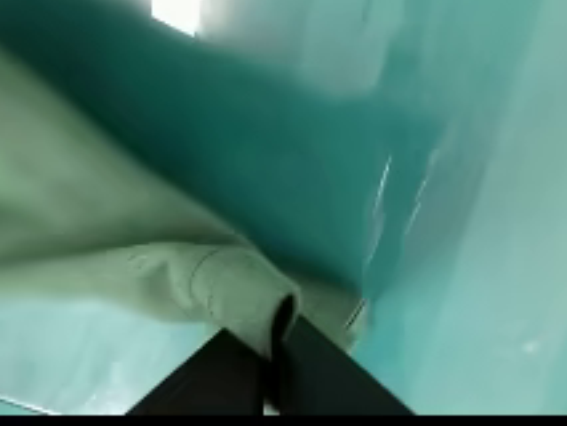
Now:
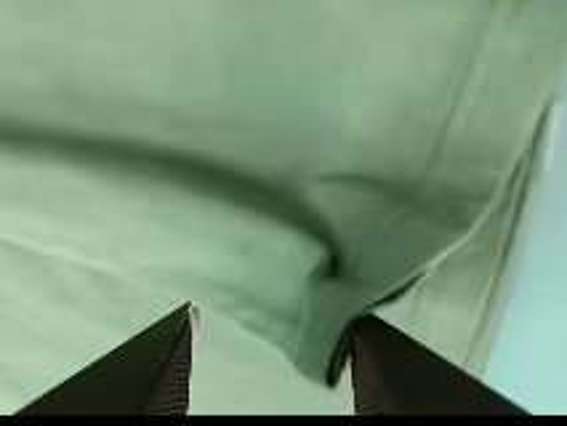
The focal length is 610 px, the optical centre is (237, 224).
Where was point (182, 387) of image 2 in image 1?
on the gripper
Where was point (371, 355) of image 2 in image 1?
on the gripper
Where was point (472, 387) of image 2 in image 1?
on the gripper
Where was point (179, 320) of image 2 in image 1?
on the gripper
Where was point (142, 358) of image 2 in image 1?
on the gripper
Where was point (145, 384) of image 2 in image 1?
on the gripper
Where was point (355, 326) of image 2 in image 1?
on the gripper
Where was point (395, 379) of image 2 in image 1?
on the gripper
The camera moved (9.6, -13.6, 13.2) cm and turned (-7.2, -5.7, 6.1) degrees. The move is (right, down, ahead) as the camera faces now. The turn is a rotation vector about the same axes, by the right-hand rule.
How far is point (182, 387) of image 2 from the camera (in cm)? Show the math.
Same point in image 1: it moves with the camera, so can't triangulate
Estimated depth ≈ 15.2 cm
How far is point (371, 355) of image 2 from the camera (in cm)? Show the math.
Same point in image 1: it moves with the camera, so can't triangulate
Estimated depth ≈ 13.5 cm
